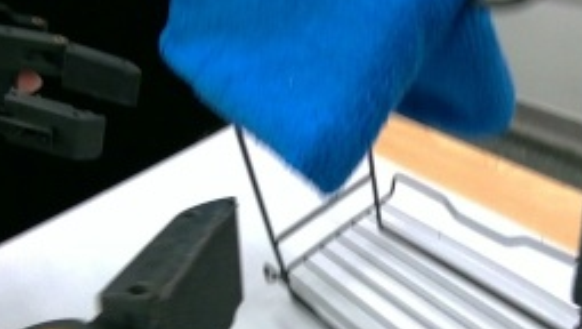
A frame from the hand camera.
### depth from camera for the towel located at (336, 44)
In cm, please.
15.1

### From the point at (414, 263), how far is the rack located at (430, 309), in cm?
4.9

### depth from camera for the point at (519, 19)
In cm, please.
140.5

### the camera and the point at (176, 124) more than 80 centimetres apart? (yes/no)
yes

